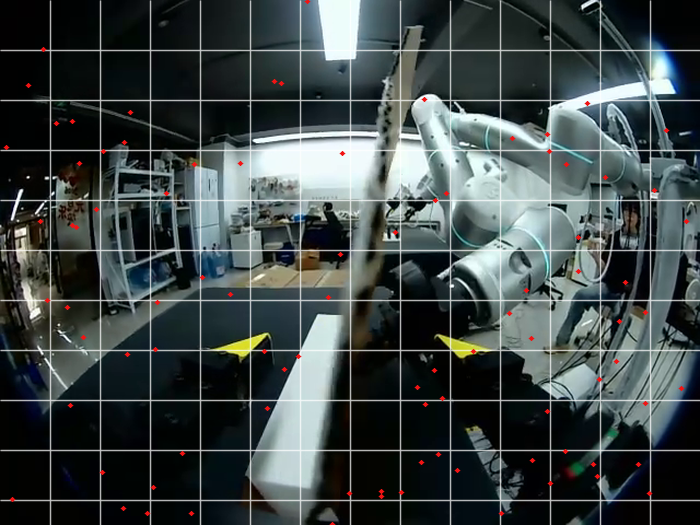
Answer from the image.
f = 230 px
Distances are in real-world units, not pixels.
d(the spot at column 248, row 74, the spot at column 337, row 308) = 4.25m
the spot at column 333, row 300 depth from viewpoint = 0.64m
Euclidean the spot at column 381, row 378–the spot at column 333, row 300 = 0.34m
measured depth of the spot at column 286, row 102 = 3.97m
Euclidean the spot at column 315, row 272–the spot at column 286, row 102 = 4.24m
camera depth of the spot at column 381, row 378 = 0.32m
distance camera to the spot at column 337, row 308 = 0.58m
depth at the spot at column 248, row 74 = 2.73m
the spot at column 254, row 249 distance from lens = 3.78m
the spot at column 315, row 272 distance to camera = 1.69m
